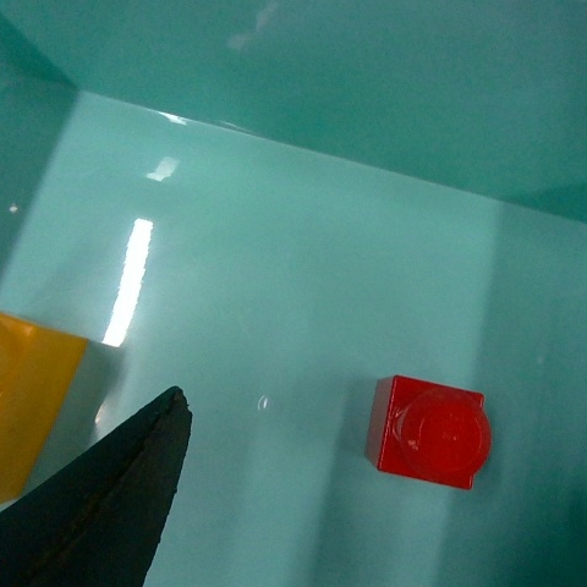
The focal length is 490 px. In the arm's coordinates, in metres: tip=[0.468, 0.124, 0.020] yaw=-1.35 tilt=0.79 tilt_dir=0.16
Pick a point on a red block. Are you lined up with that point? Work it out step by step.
Red block: pixel (429, 431)
Going straight down, the gripper lands at: (352, 425)
Error right in the image ≈ 0.017 m
Error up in the image ≈ -0.003 m
Image right, in the arm's axes = (cos(yaw), sin(yaw)) = (cos(-1.35), sin(-1.35)) = (0.219, -0.976)
Image up, in the arm's axes = (-sin(yaw), cos(yaw)) = (0.976, 0.219)
Move = error right × image right + error up × image up = 0.017 × (0.219, -0.976) + (-0.003) × (0.976, 0.219) = (0.001, -0.017) m
Goal = tip + move = (0.468, 0.124) + (0.001, -0.017) = (0.469, 0.107) m
Length of the move = √(0.001² + (-0.017)²) = 0.017 m
Lined up (within 0.02 m)? 0.017 < 0.02, so yes
